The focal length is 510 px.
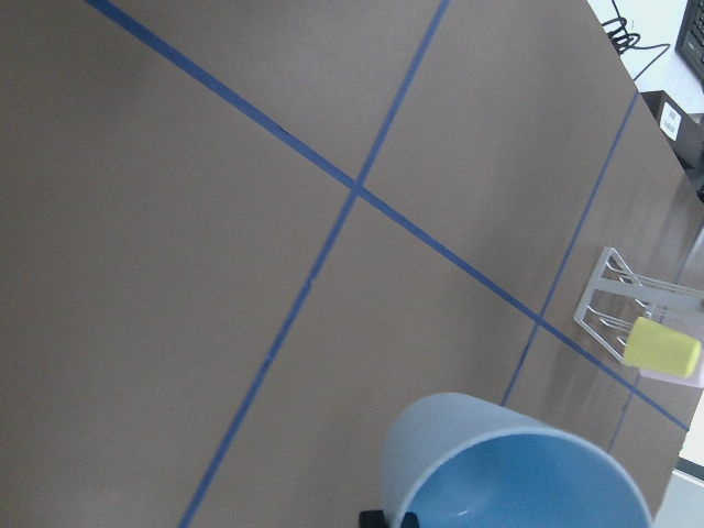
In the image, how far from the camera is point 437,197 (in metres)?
0.573

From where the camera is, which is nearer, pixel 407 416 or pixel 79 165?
pixel 407 416

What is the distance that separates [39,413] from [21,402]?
1.5 centimetres

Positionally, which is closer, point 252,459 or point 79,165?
point 79,165

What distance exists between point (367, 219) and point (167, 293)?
20.9 cm

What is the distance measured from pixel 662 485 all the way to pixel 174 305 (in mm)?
1256

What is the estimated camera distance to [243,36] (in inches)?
16.18

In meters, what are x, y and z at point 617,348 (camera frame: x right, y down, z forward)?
(0.470, 0.144, 0.907)

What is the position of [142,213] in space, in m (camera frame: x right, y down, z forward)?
(-0.159, -0.040, 0.388)

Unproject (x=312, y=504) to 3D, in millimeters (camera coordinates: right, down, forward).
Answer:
(-42, 252, 543)

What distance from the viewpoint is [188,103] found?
1.295 ft

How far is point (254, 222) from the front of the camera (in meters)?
0.445

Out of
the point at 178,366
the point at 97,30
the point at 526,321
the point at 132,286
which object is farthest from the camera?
the point at 526,321

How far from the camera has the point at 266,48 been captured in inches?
16.69

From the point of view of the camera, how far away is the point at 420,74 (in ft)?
1.730

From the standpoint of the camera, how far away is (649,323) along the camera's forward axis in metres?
0.735

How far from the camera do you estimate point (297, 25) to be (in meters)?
0.437

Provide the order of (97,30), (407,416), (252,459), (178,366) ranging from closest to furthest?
1. (407,416)
2. (97,30)
3. (178,366)
4. (252,459)

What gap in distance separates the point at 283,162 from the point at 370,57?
0.137m

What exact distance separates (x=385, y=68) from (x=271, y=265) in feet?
0.732

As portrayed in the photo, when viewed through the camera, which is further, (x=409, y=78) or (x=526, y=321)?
(x=526, y=321)

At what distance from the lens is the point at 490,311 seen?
2.189 ft

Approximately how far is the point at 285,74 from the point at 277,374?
0.272 m
